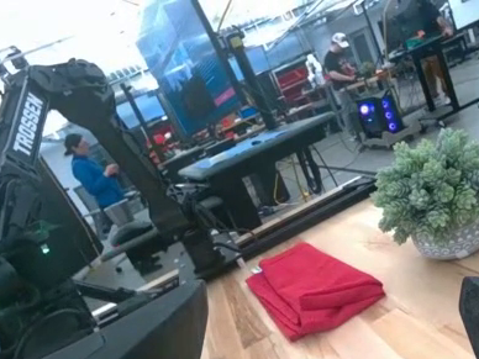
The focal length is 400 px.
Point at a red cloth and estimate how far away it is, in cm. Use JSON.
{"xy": [304, 302], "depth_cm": 46.6}
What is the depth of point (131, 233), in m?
1.11
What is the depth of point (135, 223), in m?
1.14
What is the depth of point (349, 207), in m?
0.82
